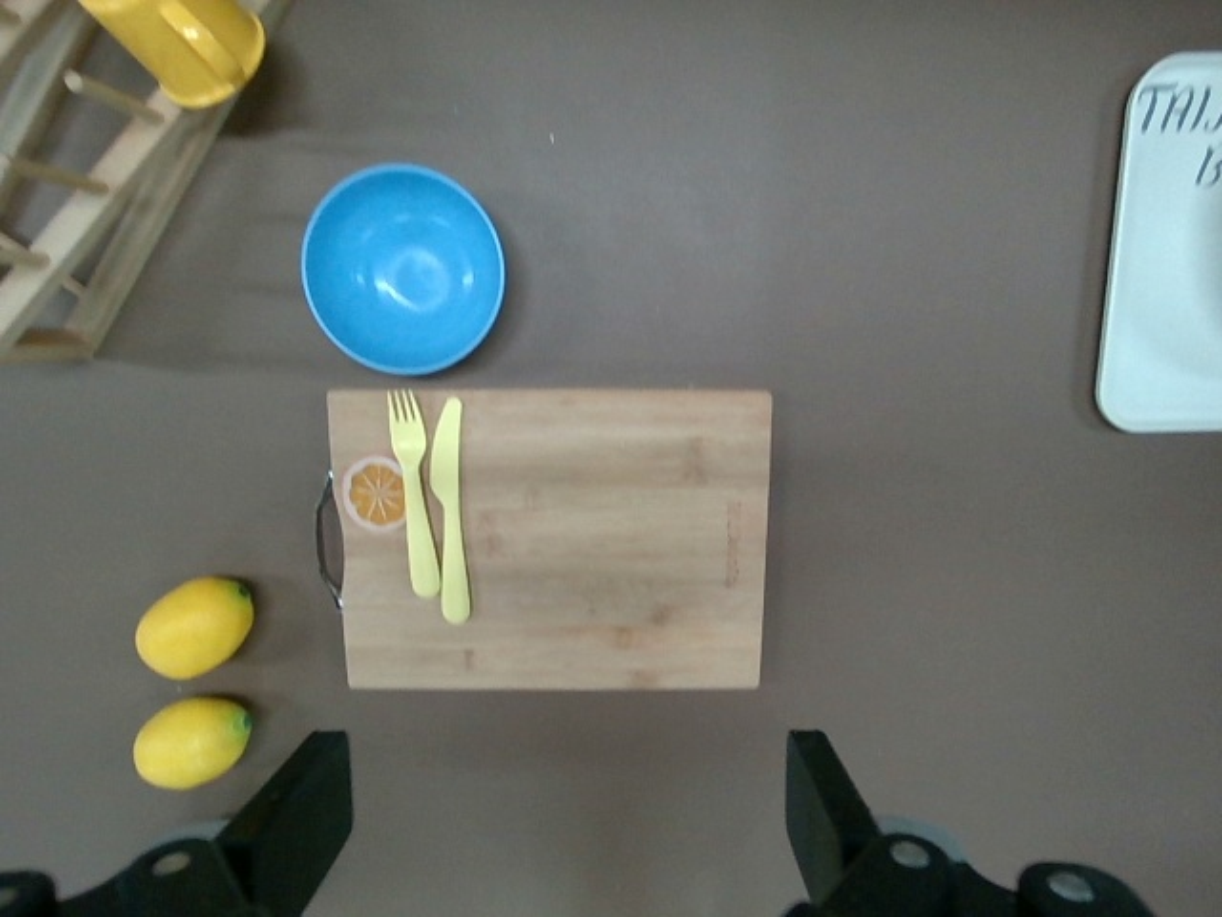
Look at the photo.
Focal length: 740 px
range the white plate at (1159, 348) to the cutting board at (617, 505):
42.9 cm
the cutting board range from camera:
56.5 cm
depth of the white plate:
55.8 cm
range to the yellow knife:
55.2 cm
